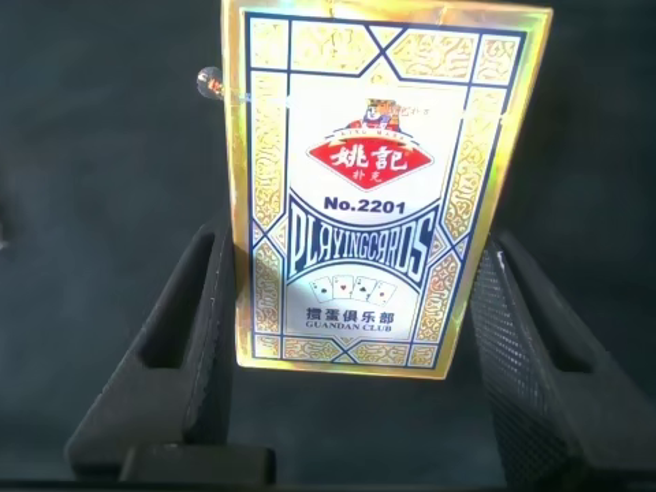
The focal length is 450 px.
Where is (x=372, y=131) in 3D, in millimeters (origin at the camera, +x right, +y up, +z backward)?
(10, 26, -103)

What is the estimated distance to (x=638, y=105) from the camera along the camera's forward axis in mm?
135

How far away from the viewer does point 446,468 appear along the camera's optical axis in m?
0.21

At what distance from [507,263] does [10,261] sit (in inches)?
8.85

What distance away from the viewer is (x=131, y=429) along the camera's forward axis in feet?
0.25

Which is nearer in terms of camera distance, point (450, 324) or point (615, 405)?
point (615, 405)

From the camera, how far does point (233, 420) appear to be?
229 mm

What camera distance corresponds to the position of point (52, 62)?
166 millimetres

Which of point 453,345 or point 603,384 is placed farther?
point 453,345

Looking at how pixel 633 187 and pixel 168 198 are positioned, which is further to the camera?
pixel 168 198

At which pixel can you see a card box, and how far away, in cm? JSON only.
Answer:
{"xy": [384, 185], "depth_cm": 10.9}

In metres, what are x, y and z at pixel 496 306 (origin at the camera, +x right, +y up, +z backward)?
(0.042, -0.015, -0.111)

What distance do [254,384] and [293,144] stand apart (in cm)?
14.7

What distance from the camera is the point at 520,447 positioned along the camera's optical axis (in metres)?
0.10

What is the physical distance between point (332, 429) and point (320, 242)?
5.35 inches

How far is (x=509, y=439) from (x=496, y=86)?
79mm

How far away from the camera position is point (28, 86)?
0.564 feet

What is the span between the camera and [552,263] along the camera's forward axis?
0.16 metres
